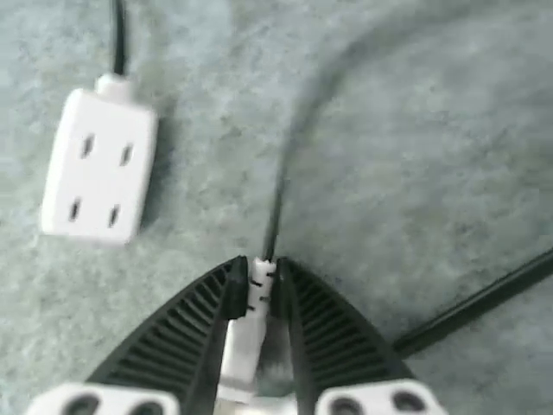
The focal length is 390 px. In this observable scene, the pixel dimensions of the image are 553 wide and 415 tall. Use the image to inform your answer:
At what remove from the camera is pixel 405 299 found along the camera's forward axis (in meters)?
0.13

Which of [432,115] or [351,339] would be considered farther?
[432,115]

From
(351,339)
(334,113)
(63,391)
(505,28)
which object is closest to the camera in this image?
(63,391)

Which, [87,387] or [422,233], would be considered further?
[422,233]

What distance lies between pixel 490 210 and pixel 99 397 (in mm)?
114

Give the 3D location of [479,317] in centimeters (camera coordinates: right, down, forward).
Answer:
(6.2, 3.4, 11.9)

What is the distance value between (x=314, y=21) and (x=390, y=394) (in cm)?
13.2

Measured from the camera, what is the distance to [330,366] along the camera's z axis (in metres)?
0.09

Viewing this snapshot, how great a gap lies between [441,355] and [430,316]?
12 millimetres

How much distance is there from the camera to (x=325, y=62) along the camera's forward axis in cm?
14.8

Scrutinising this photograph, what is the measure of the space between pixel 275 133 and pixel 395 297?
0.08m

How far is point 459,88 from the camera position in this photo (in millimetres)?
126

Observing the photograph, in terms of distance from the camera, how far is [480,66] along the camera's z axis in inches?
4.85

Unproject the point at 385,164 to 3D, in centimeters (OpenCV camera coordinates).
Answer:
(3.9, -1.3, 13.5)

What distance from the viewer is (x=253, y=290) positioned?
0.421 ft

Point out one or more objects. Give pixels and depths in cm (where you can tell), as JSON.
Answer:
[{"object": "outlet socket", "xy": [97, 169]}, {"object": "white two-prong plug", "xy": [250, 333], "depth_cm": 13.0}]

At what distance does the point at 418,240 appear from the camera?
13.0 centimetres

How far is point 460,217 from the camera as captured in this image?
124mm
